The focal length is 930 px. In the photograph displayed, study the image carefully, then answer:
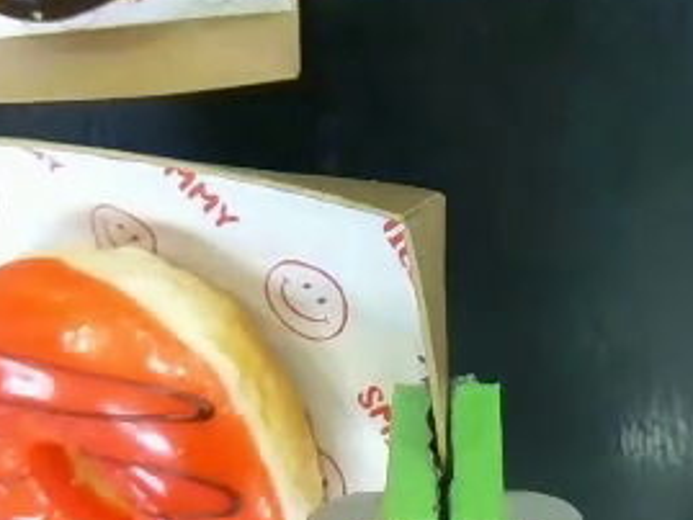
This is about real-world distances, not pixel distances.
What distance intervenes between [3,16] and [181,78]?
57 mm

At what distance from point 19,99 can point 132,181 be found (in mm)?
101

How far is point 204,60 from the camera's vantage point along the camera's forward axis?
0.23 metres

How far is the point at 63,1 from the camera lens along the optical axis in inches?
9.12

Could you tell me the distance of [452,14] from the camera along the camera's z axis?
24.6 centimetres

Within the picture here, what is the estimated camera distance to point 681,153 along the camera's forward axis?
25.0 centimetres

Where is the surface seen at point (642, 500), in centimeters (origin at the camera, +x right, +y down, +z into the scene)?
(10.1, 8.5, 30.4)

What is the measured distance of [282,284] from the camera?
16.0 cm

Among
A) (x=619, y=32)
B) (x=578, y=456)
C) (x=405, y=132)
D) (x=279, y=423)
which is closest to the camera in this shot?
(x=279, y=423)

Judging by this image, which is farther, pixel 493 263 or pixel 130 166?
pixel 493 263

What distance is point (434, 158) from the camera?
26.5 centimetres

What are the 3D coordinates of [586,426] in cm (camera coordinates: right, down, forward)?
(7.7, 5.5, 29.5)

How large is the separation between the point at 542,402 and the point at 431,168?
0.09 m

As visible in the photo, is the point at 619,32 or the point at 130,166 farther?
the point at 619,32

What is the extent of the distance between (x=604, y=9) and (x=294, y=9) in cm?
8.3

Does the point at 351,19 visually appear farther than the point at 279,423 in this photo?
Yes

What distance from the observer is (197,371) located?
15.8 centimetres

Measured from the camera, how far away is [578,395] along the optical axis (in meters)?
0.29

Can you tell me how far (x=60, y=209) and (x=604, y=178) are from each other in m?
0.15

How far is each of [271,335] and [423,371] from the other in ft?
0.09

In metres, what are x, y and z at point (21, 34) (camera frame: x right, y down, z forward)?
(-0.099, -0.066, 0.265)

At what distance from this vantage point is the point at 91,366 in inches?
6.49

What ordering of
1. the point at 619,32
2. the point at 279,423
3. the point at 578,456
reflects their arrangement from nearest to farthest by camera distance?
the point at 279,423, the point at 619,32, the point at 578,456
